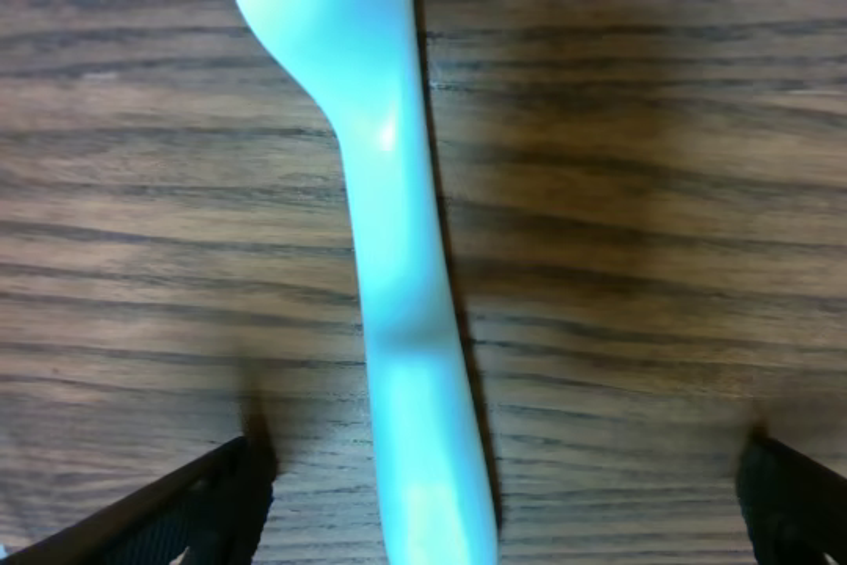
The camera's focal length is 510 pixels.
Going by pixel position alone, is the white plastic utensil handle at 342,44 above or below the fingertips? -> Above.
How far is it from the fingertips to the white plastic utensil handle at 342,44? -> 2.9 in.
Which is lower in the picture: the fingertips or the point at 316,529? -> The point at 316,529.
